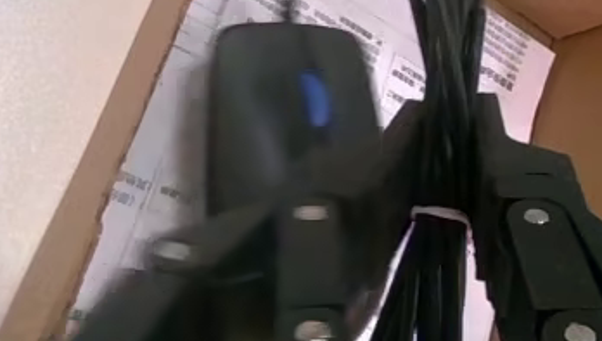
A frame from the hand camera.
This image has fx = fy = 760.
Question: What depth does the camera see the mouse located at (274, 116) at (inches)?
Answer: 8.6 inches

Question: What depth does the camera see point (73, 56) at (inches)?
Answer: 8.8 inches

Question: What depth does the camera see point (203, 120) at (inches)?
Answer: 9.1 inches

Question: What depth does the camera see point (90, 75) at (inches)?
Answer: 8.9 inches

Question: What depth does the camera see point (68, 153) at (inches)?
Answer: 8.7 inches

Question: What depth does the camera see point (576, 130) at (inches)?
Answer: 10.5 inches

Question: What distance is point (521, 9) from the camera at (inches)?
Answer: 11.2 inches

